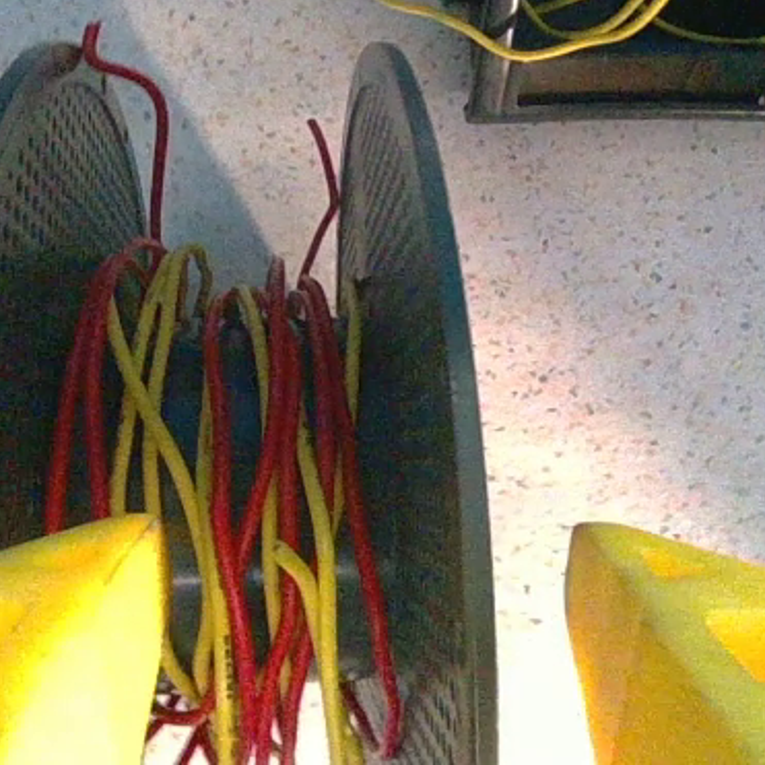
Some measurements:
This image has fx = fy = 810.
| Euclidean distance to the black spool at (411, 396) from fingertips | 3 cm |
